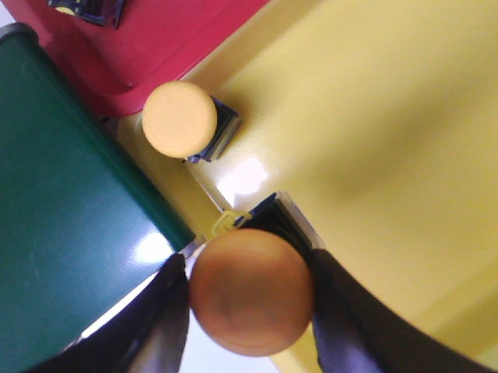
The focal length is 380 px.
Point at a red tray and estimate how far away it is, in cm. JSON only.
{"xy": [114, 66], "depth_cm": 27.4}
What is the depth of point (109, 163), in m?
0.209
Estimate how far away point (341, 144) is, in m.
0.257
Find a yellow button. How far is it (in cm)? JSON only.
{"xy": [179, 116], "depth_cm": 19.3}
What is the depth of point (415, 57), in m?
0.249
